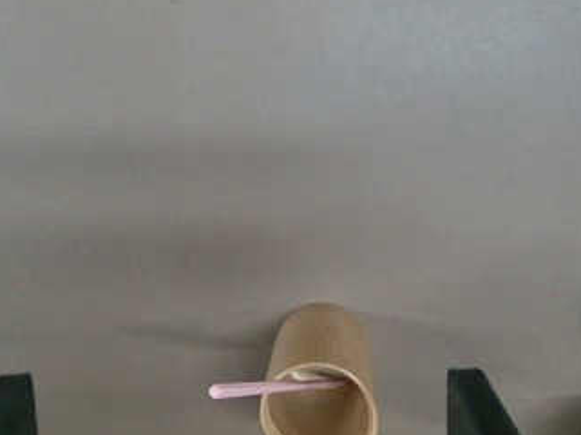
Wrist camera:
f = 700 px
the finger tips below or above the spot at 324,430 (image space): Above
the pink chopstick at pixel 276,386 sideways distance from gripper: Right 4 mm
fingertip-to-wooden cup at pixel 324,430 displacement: Right 40 mm / down 208 mm / forward 337 mm
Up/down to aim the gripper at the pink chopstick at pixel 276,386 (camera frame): Down
